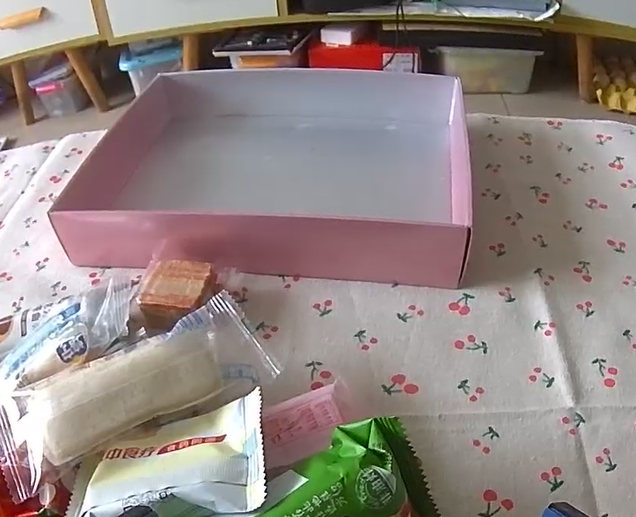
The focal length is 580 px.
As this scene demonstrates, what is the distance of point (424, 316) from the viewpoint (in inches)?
12.11

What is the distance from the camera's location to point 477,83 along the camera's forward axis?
3.851ft

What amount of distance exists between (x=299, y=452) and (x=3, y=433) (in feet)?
0.436

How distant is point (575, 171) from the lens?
40.9cm

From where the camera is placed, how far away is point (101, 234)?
33.4 centimetres

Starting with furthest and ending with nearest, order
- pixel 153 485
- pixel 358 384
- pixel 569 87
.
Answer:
pixel 569 87
pixel 358 384
pixel 153 485

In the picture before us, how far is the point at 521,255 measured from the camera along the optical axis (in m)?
0.338

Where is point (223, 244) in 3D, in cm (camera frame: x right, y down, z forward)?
(-5.3, -0.9, 32.6)

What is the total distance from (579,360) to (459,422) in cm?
7.7

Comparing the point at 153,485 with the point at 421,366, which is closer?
the point at 153,485

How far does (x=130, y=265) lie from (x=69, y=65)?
1.106m

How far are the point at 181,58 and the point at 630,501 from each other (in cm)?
122.4

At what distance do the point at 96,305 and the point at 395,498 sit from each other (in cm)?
17.5

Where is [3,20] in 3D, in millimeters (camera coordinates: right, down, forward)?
(-699, -567, 1087)

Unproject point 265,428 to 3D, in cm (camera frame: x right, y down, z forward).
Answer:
(-2.2, 7.0, 23.4)

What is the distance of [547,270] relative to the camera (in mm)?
327

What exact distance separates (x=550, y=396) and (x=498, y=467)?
0.050 meters

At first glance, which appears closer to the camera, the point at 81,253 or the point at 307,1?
the point at 81,253

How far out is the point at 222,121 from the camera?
48.1 centimetres

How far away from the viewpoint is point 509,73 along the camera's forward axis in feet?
3.776

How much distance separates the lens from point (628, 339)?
0.283 metres

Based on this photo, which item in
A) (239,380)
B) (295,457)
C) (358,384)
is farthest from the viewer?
(358,384)
